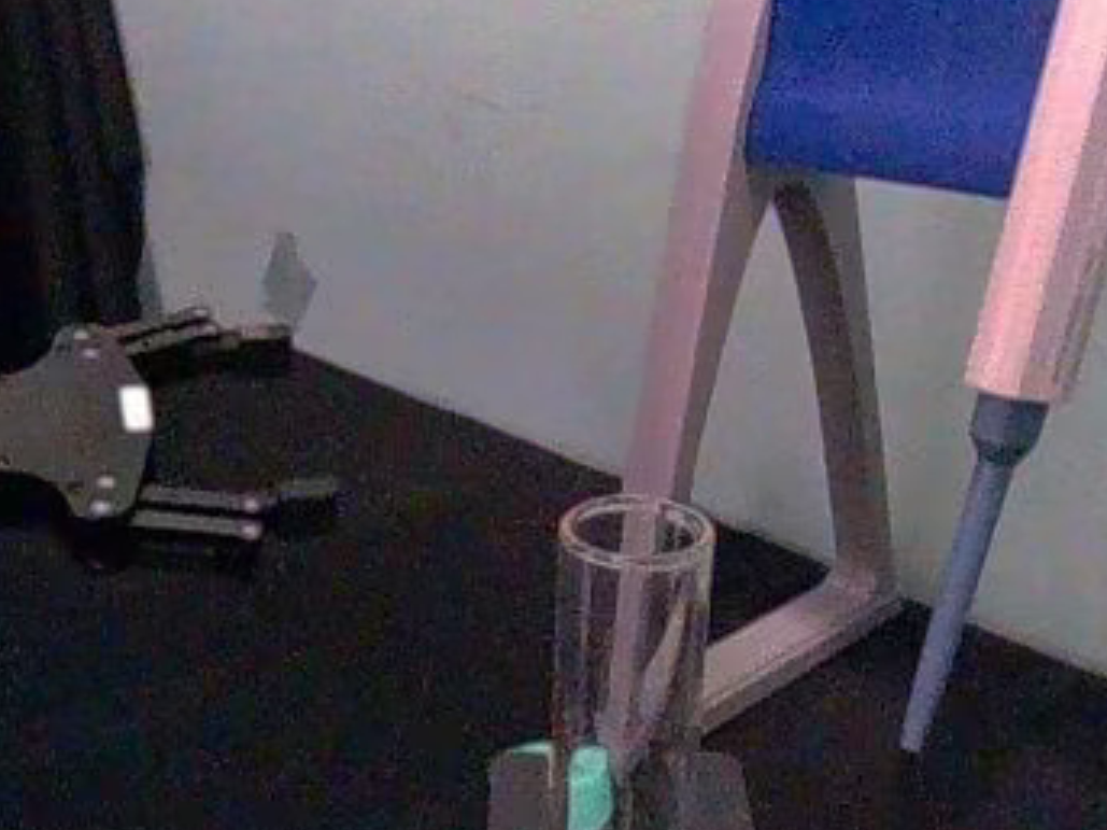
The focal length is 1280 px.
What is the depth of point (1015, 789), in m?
0.42
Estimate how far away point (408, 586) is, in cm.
56.6
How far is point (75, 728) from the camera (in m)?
0.47
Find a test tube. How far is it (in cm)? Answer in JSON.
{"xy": [640, 563], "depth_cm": 13.2}
